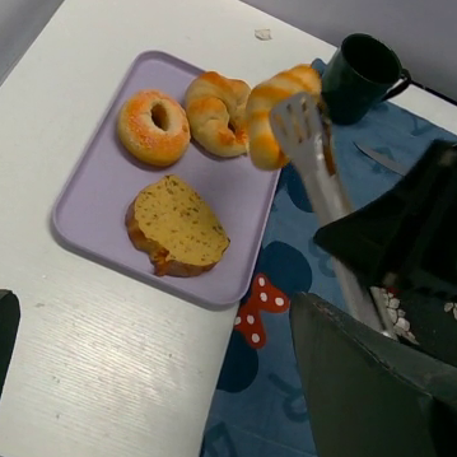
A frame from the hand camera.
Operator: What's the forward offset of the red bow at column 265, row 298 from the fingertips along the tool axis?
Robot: 8.6 in
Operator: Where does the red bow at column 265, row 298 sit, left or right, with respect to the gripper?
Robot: right
